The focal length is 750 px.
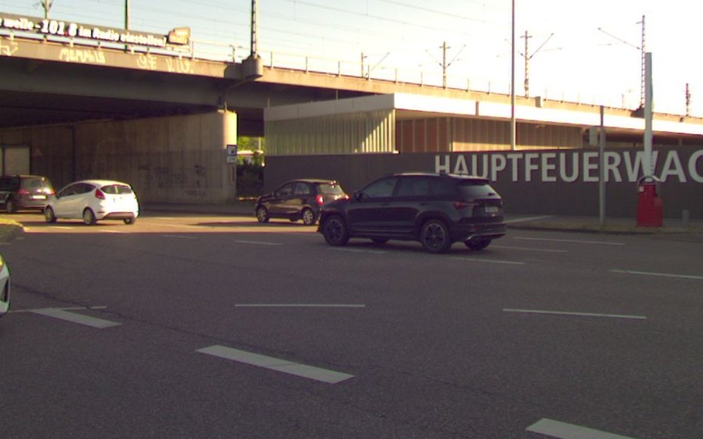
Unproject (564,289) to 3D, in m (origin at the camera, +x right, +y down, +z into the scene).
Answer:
(2.77, 0.87, 9.99)

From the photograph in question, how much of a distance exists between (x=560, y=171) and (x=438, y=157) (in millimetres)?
5334

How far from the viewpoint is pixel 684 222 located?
24.0 meters

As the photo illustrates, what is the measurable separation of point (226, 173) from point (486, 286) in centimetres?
3023

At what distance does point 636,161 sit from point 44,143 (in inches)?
1524

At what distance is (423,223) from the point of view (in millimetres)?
14983

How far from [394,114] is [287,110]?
20.8 feet

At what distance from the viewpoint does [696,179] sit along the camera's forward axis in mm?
24646

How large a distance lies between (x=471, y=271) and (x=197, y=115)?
118ft

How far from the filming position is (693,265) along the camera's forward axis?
43.9 ft

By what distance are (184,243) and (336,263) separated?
6.03m

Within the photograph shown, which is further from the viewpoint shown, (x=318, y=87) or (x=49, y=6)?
(x=49, y=6)

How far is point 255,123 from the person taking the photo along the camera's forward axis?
173ft

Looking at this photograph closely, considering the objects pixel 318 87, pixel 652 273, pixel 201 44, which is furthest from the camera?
pixel 318 87

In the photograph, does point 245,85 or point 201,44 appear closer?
point 201,44

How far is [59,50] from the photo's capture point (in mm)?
31572

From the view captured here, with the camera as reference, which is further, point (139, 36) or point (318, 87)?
point (318, 87)

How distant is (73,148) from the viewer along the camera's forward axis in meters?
47.4

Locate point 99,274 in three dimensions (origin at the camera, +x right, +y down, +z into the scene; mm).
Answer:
(-3863, 805, 11523)

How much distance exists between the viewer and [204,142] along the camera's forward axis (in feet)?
130

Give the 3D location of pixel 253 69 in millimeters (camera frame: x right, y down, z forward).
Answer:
(-5020, -7421, 37548)

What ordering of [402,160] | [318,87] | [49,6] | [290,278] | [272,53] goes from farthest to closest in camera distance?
[49,6] > [318,87] > [272,53] > [402,160] > [290,278]

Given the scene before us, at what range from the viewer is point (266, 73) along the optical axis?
39129mm
